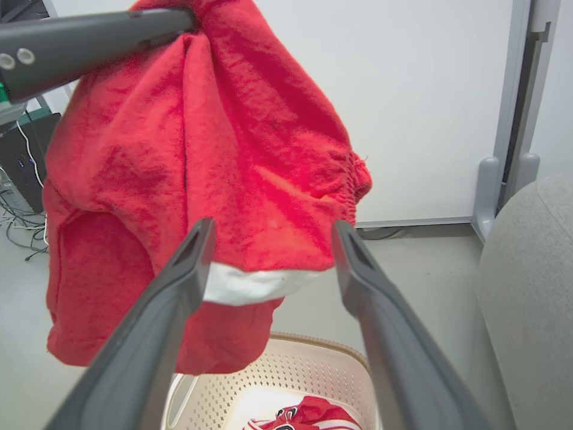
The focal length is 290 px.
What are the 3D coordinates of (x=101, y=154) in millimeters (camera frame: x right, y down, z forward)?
(-77, -25, 117)

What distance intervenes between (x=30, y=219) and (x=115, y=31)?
1961mm

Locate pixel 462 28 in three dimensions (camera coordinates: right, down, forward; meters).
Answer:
(0.330, -0.350, 0.540)

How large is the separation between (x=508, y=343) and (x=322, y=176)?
41.0cm

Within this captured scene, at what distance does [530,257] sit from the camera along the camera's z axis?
0.347 metres

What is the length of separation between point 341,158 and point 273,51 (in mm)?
57

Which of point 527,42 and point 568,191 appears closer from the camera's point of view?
point 568,191

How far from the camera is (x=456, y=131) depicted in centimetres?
64.7

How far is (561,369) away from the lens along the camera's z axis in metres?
0.269

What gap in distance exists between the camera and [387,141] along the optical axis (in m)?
0.687

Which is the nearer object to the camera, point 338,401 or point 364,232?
point 338,401

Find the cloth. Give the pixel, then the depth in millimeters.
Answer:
(206, 149), 124 millimeters

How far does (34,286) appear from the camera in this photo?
3.315 ft

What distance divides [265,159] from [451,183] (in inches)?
27.92

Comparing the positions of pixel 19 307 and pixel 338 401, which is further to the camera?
pixel 19 307

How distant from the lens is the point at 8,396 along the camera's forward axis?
65.5cm

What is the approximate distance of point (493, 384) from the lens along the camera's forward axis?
1.654 ft

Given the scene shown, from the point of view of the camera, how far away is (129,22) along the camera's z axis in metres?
0.113
